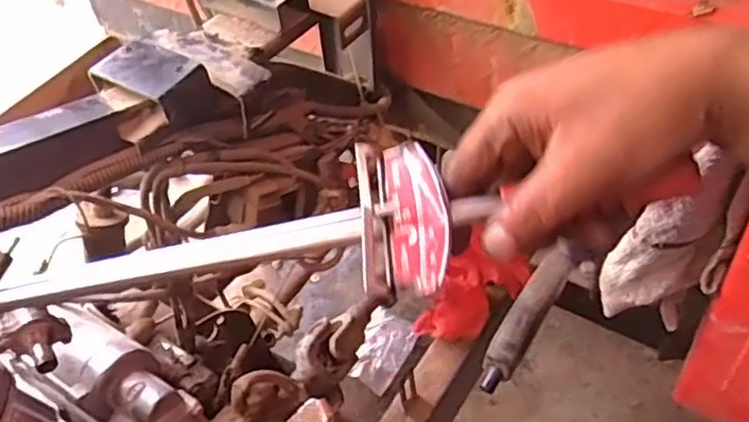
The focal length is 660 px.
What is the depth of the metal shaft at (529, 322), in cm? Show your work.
Edge pixels: (572, 243), (481, 388)
Physical size ~ 13.6 cm
Size in pixels = sqrt((572 - 481)**2 + (388 - 243)**2) = 171 px
Distance from the camera = focal length * physical size / size in pixels = 660 * 13.6 / 171 = 52.5 cm
